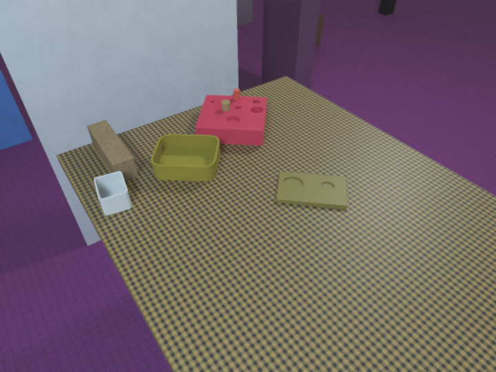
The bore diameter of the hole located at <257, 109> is 0.033 meters.
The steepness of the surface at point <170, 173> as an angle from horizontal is 90 deg.
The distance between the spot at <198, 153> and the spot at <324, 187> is 0.307 meters.
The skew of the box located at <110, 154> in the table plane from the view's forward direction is 34 deg.
